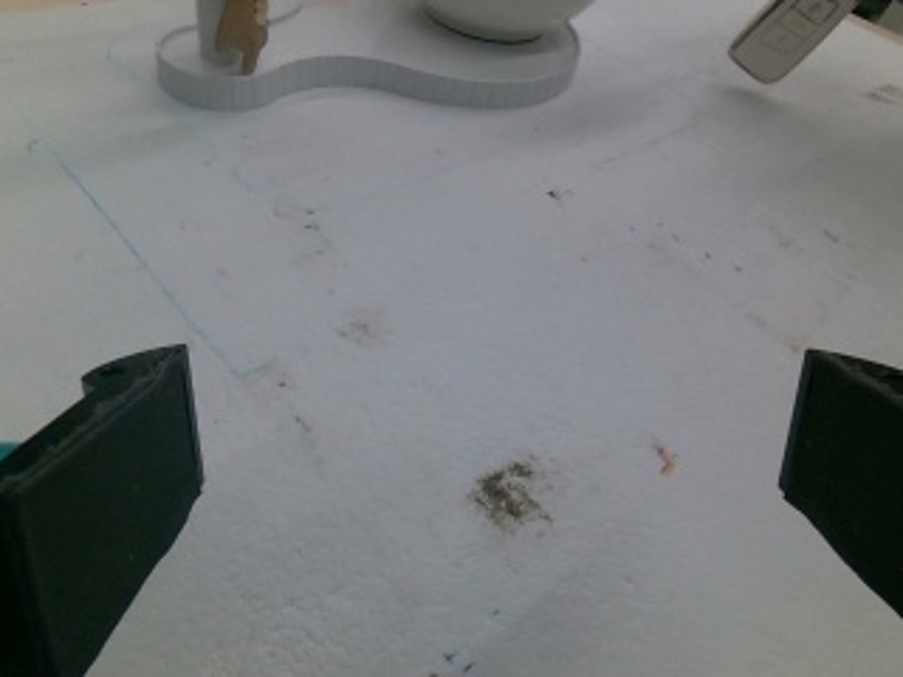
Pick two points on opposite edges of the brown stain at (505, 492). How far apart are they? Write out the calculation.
Actual size ≈ 1.7 cm
Opposite edges: (498, 469), (516, 525)
Size in the image = √((516 − 498)² + (525 − 469)²) = 59 px
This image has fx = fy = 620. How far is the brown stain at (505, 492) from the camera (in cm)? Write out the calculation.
Distance from the camera = focal length × actual size ÷ size in the image = 620 × 1.7 ÷ 59 = 17.9 cm
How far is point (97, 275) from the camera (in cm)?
20.5
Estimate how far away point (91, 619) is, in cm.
6.5
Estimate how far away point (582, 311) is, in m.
0.236
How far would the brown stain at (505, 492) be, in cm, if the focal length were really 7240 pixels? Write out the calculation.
Distance from the camera = focal length × actual size ÷ size in the image = 7240 × 1.7 ÷ 59 = 208.6 cm
